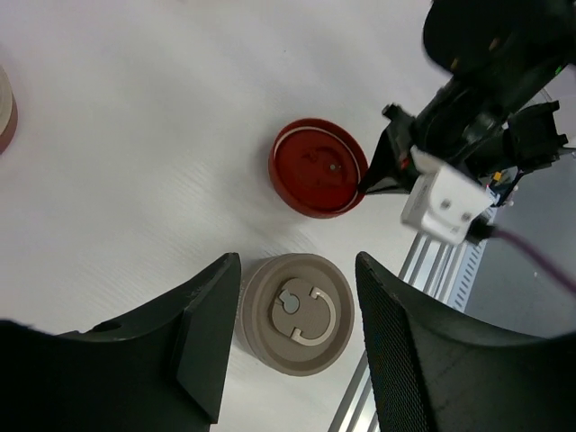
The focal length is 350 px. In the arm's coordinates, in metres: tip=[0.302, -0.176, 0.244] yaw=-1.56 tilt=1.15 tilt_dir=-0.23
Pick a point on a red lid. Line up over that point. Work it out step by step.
Red lid: at (317, 162)
Where the gripper would land: (191, 280)
Error right in the picture ≈ 0.133 m
Error up in the picture ≈ 0.139 m
Picture right, in the arm's axes = (cos(yaw), sin(yaw)) = (cos(-1.56), sin(-1.56)) = (0.011, -1.000)
Picture up, in the arm's axes = (-sin(yaw), cos(yaw)) = (1.000, 0.011)
Move = error right × picture right + error up × picture up = 0.133 × (0.011, -1.000) + 0.139 × (1.000, 0.011) = (0.140, -0.131) m
New position = tip + move = (0.302, -0.176) + (0.140, -0.131) = (0.442, -0.307) m
Distance to move = √(0.140² + (-0.131)²) = 0.192 m
Lined up already (within 0.02 m)? 0.192 ≥ 0.02, so no
